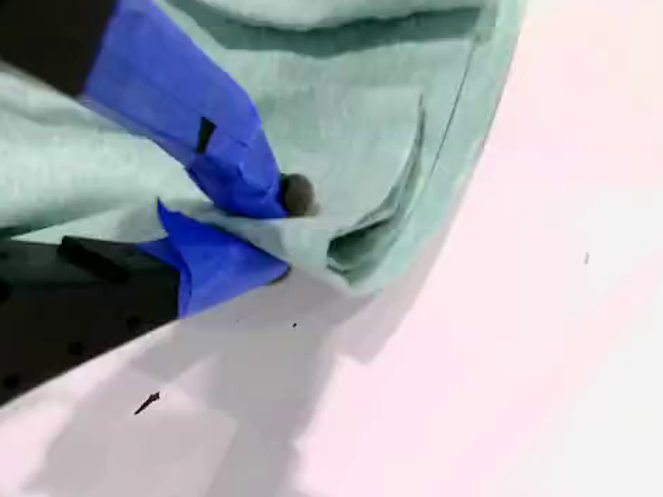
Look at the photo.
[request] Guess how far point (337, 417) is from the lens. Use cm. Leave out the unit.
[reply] 11.7
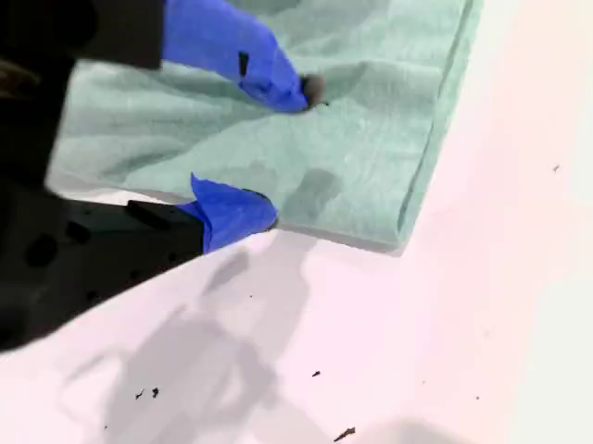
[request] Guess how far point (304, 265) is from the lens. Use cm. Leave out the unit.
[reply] 11.6
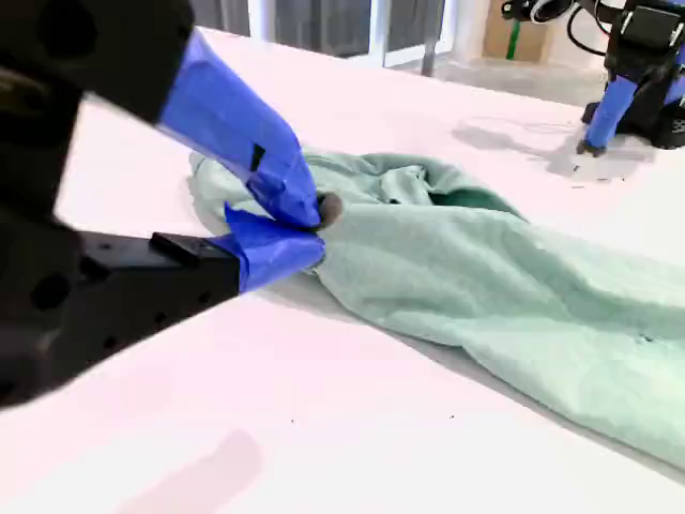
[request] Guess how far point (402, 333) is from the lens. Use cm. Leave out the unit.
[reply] 20.6
